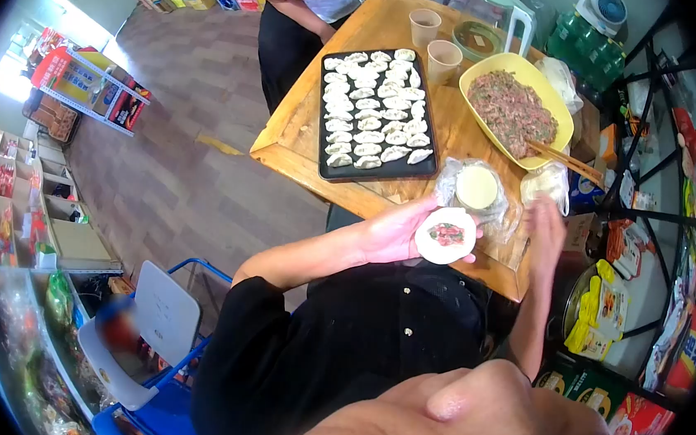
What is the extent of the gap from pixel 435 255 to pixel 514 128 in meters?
0.297

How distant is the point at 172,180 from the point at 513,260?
167.1cm

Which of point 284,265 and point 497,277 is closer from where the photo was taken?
point 284,265

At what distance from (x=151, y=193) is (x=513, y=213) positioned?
183.4 centimetres

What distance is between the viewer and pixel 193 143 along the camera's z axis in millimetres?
1297

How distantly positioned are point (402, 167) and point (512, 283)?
0.328m

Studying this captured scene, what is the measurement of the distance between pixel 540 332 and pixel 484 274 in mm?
169

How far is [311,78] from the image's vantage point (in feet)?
1.712

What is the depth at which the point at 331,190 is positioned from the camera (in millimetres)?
494

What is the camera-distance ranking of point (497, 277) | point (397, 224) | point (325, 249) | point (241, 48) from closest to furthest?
point (397, 224)
point (325, 249)
point (497, 277)
point (241, 48)

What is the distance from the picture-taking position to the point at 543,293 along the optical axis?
282 mm

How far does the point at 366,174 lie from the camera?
1.589ft

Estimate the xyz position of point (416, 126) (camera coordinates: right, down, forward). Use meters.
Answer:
(0.135, -0.177, 0.463)

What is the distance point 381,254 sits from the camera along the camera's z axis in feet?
1.043

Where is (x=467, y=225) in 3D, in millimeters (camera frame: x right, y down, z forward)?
(155, 11, 302)

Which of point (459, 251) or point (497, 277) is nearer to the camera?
point (459, 251)

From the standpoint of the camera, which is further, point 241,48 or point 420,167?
point 241,48

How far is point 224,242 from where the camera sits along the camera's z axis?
46.72 inches

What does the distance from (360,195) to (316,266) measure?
18.1 centimetres

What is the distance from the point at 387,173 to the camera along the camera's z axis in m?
0.480

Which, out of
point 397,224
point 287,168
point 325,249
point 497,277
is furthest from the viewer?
point 287,168

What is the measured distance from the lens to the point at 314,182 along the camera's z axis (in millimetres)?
502

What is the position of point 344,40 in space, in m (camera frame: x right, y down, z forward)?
(-0.007, -0.450, 0.534)
